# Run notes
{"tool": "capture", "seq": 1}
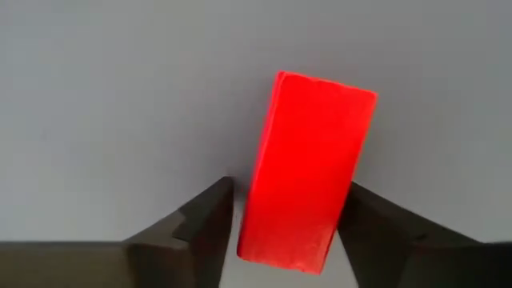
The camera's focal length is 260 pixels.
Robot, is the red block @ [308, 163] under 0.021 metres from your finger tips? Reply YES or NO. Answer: NO
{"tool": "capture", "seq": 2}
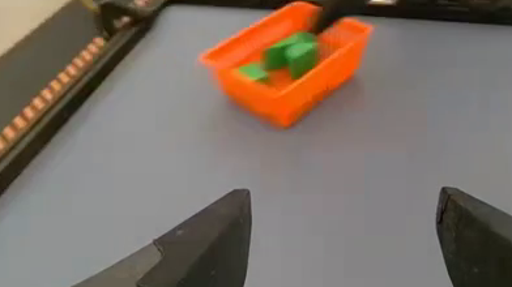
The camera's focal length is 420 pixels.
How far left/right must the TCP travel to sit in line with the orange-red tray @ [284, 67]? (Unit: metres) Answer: Just about 0.036 metres left.
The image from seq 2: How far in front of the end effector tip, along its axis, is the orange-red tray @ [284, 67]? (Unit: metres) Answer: 0.394 metres forward.
